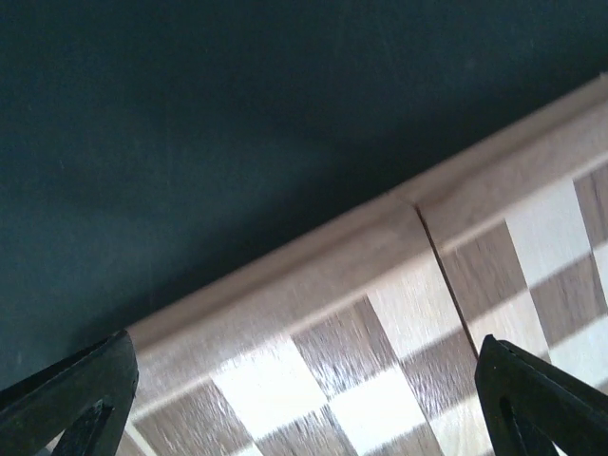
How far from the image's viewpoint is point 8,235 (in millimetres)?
126

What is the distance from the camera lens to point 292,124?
0.445 ft

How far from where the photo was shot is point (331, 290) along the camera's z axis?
12.5cm

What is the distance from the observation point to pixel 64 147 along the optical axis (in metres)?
0.124

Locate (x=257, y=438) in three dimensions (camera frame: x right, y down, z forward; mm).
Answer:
(-17, 74, 132)

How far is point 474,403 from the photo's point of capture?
0.147 metres

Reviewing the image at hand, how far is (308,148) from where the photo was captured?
13.9 centimetres

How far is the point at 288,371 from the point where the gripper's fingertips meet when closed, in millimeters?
37

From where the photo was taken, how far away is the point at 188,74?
126mm

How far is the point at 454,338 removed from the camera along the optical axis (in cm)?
13.8

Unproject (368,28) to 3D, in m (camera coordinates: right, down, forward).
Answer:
(0.023, -0.073, 0.134)

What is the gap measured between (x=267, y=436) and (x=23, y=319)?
9.8cm

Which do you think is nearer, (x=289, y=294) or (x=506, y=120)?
(x=289, y=294)

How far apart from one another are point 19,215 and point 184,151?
0.196ft

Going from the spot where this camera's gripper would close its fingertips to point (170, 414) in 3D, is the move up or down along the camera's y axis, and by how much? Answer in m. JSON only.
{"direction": "down", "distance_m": 0.029}

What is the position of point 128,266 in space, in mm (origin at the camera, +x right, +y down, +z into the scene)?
(-65, 13, 136)

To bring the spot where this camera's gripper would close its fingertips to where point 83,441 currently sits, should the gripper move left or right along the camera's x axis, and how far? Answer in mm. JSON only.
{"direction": "left", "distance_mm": 48}

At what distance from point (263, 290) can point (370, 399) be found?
2.33 inches

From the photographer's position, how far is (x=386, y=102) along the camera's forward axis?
0.461ft

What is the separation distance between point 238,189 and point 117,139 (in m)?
0.044

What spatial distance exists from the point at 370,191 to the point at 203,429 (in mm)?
105

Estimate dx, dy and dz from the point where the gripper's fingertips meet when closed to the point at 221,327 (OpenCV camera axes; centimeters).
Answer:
(-2.8, -0.2, 2.5)
